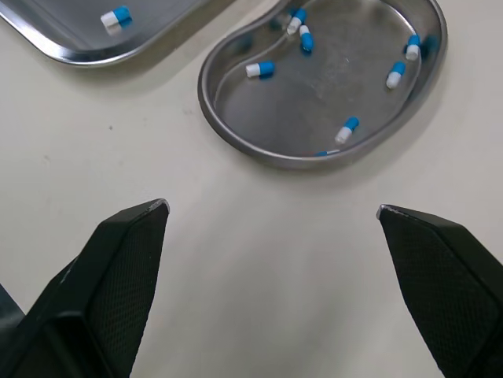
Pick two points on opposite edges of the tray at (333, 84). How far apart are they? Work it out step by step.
True size ~ 13.7 cm
Endpoints: (198, 84), (433, 84)
Size in pixels = 433 - 198 = 235 px
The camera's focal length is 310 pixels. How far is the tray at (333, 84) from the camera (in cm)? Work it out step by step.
Distance from the camera = focal length * true size / size in pixels = 310 * 13.7 / 235 = 18.1 cm
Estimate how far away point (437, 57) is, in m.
0.18
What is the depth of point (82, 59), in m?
0.19
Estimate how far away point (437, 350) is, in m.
0.07
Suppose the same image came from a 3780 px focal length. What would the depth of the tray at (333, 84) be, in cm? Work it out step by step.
Distance from the camera = focal length * true size / size in pixels = 3780 * 13.7 / 235 = 220.4 cm
